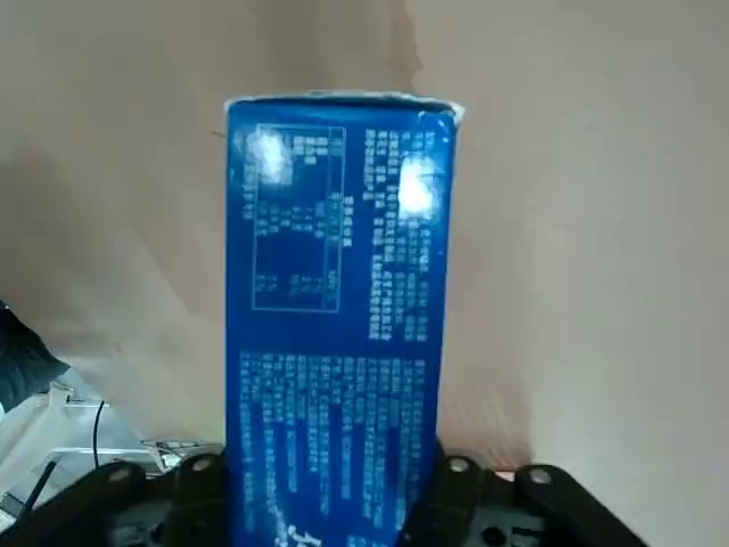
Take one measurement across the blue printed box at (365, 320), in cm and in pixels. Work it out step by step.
Actual size ≈ 5.0 cm
Endpoints: (227, 318), (442, 322)
Size in pixels = sqrt((442 - 227)^2 + (322 - 318)^2) = 215 px
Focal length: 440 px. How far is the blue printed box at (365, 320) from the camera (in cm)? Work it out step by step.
Distance from the camera = focal length * actual size / size in pixels = 440 * 5.0 / 215 = 10.2 cm
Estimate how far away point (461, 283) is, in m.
0.507
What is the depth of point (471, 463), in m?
0.108
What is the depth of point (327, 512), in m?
0.106
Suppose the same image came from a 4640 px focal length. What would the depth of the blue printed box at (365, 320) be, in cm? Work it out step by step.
Distance from the camera = focal length * actual size / size in pixels = 4640 * 5.0 / 215 = 107.9 cm
